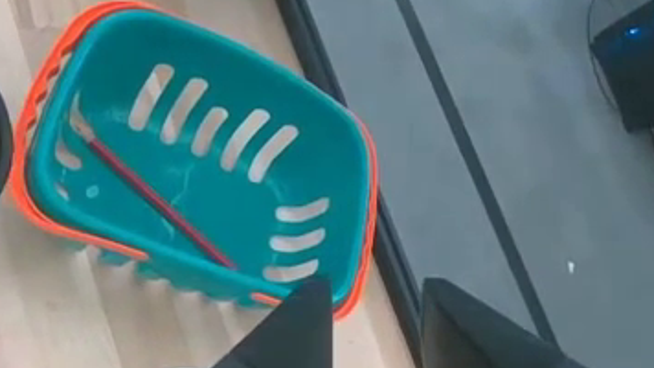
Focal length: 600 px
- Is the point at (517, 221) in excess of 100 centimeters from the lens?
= Yep.
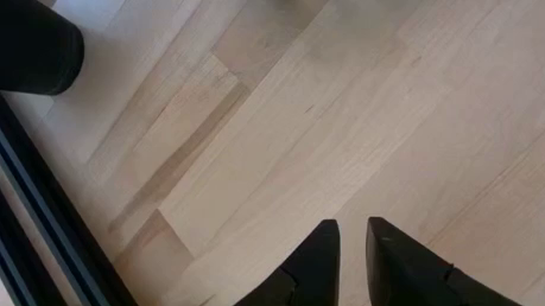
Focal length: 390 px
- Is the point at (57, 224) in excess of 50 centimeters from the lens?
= Nope.
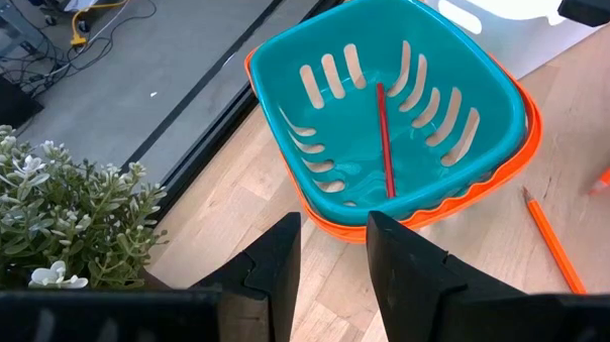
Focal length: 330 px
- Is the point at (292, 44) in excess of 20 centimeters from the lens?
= Yep.
